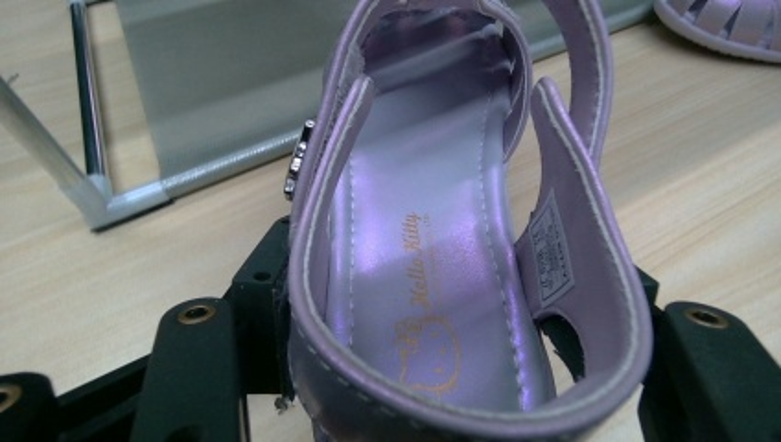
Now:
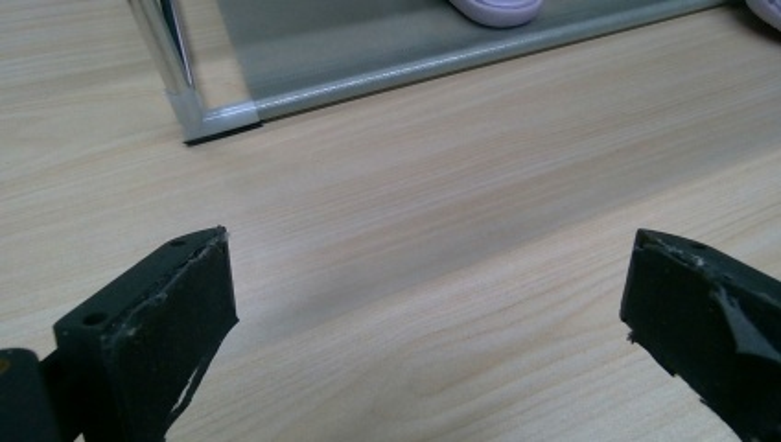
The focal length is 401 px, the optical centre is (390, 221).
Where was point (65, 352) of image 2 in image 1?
on the gripper
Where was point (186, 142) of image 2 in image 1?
[95, 230]
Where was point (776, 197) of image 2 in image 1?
[696, 220]
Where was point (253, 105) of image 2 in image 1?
[159, 185]
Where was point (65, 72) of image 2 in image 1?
out of view
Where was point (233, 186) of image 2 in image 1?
[138, 273]
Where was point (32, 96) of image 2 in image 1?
out of view
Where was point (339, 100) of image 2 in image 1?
[252, 166]
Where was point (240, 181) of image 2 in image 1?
[146, 266]
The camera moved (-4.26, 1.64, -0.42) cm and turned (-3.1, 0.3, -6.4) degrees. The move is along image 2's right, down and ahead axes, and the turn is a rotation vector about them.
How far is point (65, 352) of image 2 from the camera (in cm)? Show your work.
In image 1: it moves with the camera, so can't triangulate
Depth by eye ~ 5.6 cm
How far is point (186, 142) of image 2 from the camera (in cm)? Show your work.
In image 1: (95, 230)
Lens distortion: small
Without the rotation = (95, 230) rotated by (3.1, -0.3, 6.4) degrees = (93, 175)
Shift in x = 93 - 186 = -93 px
Pixels from centre = 93 - 390 = -297 px
Depth = (focal length * move right - pixels from centre * move ahead) / shift = (401 * (-4.26) - (-297) * (-0.42)) / (-93) = (-1708.26 - 124.74) / (-93) = -1833 / (-93) = 19.7 cm
